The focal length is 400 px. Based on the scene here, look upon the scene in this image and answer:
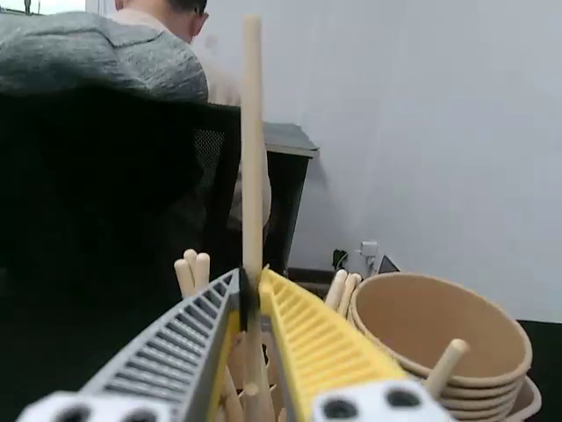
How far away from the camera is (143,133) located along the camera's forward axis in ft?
1.656

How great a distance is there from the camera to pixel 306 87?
1.759 meters

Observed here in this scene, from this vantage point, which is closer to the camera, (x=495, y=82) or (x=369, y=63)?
(x=495, y=82)

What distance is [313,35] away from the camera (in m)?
1.705

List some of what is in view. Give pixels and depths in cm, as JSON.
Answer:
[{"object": "paper cups", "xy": [439, 338], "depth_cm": 21.4}]

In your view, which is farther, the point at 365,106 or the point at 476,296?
the point at 365,106

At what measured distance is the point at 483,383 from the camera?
0.143 metres

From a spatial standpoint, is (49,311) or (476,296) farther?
(49,311)

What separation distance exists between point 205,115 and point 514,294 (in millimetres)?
812

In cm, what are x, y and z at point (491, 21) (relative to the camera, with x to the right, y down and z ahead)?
(58.6, -49.2, 106.7)

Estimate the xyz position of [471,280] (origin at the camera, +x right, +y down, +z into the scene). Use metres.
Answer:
(0.524, 0.193, 1.054)

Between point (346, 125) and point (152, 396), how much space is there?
1727 millimetres

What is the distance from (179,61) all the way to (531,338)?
54.2 cm

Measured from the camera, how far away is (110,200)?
0.548m

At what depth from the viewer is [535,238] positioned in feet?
2.858

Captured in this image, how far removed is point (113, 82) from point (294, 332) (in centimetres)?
41.4

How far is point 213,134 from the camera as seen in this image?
21.69 inches

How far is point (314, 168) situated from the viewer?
1794 mm
